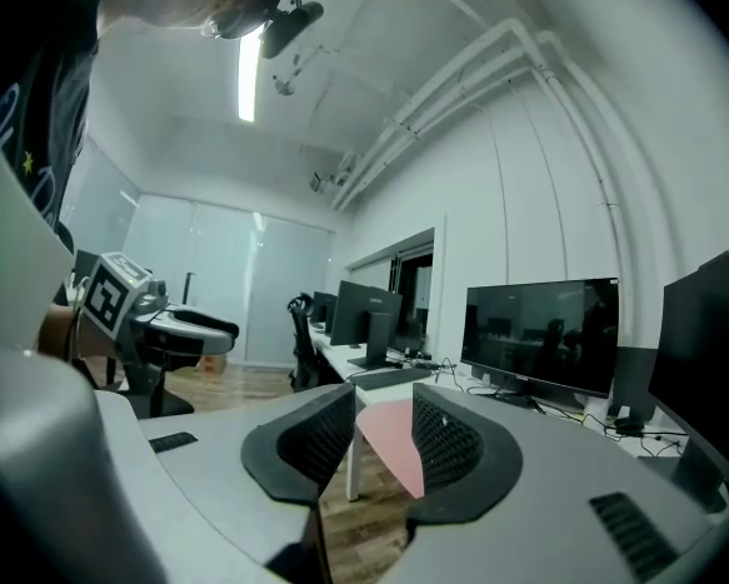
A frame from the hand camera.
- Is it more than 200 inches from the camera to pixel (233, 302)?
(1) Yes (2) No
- (2) No
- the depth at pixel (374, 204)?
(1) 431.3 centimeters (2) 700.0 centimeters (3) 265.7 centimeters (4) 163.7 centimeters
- (3) 265.7 centimeters
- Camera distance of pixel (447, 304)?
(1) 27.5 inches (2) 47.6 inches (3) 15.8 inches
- (2) 47.6 inches
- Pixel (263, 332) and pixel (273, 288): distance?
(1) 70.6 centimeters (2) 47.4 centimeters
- (1) 70.6 centimeters
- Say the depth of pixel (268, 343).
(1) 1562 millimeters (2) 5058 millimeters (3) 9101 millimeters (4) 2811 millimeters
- (4) 2811 millimeters
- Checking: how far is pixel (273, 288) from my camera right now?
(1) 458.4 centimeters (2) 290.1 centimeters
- (2) 290.1 centimeters
